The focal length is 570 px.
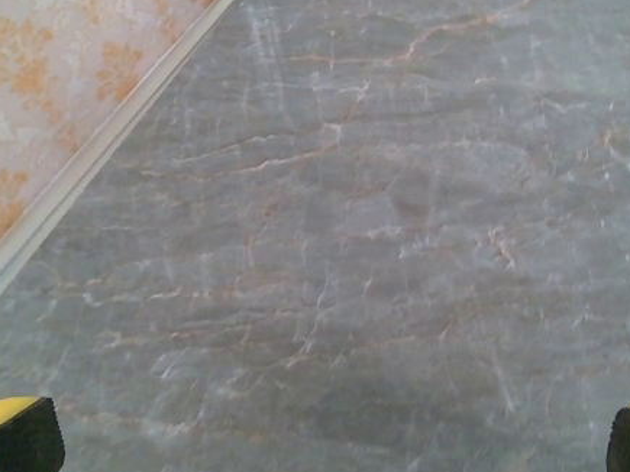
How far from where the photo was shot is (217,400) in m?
0.231

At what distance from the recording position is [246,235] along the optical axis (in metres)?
0.283

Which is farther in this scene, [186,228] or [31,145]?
[31,145]

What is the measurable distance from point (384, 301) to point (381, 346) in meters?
0.021

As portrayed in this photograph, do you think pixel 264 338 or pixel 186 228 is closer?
pixel 264 338

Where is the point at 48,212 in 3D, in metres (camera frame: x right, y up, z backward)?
(-0.153, 0.014, -0.330)

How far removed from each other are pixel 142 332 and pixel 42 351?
0.046 metres

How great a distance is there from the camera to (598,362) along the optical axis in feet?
0.715

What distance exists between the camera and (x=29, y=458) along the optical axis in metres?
0.087

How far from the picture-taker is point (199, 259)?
10.93 inches

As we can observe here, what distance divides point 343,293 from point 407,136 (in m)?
0.105

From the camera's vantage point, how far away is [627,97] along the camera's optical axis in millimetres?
306

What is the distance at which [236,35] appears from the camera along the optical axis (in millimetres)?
400

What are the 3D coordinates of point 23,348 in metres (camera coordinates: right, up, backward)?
(-0.131, -0.050, -0.260)

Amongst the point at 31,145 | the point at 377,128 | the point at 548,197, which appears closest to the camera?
the point at 548,197

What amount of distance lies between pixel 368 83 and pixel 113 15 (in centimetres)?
21.2

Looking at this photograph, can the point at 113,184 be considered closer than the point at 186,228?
No

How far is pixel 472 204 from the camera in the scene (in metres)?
0.275

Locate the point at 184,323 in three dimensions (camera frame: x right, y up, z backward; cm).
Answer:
(-5.8, -3.9, -25.7)

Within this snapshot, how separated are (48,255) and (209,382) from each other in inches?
4.75

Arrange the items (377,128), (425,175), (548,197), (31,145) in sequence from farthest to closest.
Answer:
(31,145)
(377,128)
(425,175)
(548,197)

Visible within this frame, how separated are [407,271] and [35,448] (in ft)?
0.617

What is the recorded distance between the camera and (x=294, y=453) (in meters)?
0.214
